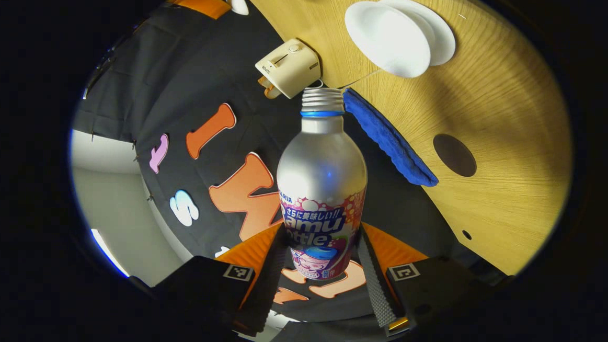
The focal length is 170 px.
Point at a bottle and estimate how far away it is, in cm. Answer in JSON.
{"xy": [322, 172], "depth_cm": 8.7}
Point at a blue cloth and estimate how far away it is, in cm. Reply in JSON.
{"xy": [382, 133], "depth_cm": 35.6}
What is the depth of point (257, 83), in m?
0.591
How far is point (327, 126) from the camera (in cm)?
9.2
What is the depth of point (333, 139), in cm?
9.4
